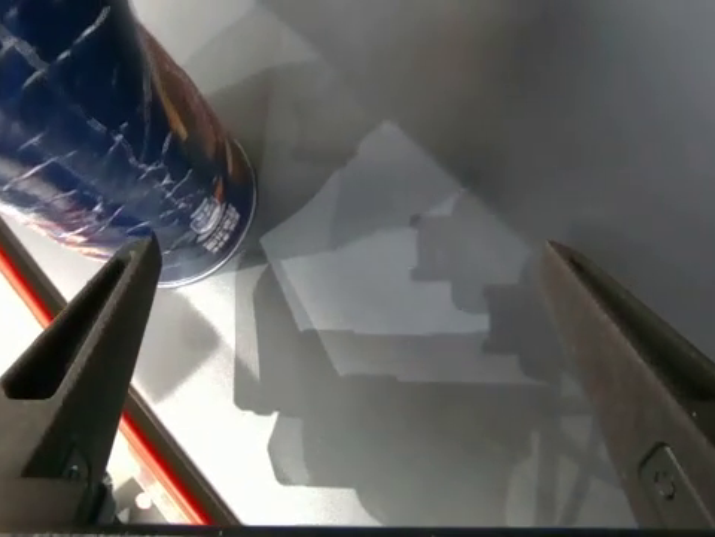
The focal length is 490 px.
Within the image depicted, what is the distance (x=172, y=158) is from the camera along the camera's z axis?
0.117 metres

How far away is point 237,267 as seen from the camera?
0.632ft

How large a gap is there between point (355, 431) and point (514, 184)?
0.380 feet

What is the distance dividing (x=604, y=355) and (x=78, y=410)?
0.319 feet

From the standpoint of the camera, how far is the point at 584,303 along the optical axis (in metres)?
0.107

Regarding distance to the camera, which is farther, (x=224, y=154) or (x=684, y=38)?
(x=684, y=38)

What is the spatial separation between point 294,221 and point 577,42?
14.0 cm

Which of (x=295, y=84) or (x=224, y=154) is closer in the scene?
(x=224, y=154)

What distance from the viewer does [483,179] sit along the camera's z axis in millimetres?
202

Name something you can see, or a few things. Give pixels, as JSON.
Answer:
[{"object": "can", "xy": [96, 134]}]

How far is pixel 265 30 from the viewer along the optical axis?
213 millimetres

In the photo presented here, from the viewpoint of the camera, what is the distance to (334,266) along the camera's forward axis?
0.633 feet

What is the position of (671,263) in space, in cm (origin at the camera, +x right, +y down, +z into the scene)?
(11.9, -0.2, 19.5)

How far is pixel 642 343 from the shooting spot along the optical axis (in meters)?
0.095

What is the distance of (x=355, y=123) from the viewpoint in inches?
8.10

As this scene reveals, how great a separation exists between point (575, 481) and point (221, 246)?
0.150 meters

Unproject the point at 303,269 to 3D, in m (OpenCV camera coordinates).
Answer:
(-0.022, 0.000, 0.192)
